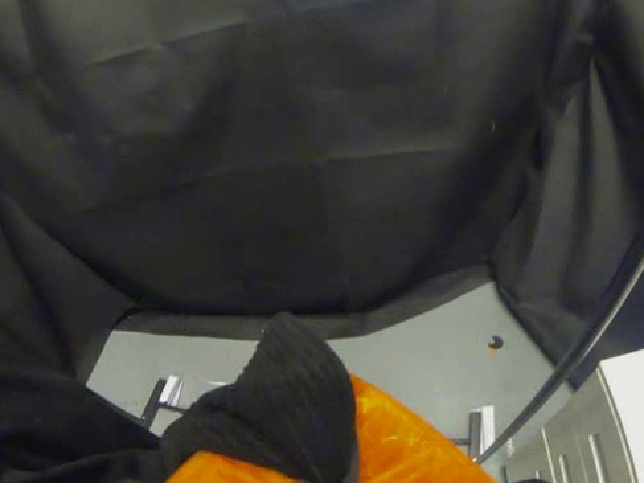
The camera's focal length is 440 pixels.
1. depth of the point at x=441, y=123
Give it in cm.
About 88.7 centimetres
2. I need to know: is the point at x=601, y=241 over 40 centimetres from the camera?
Yes
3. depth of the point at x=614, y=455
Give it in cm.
About 33.7 centimetres
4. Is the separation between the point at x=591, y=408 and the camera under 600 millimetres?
Yes
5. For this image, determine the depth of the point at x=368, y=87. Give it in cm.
About 83.4 centimetres
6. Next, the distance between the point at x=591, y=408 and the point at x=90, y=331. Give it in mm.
About 1287 millimetres
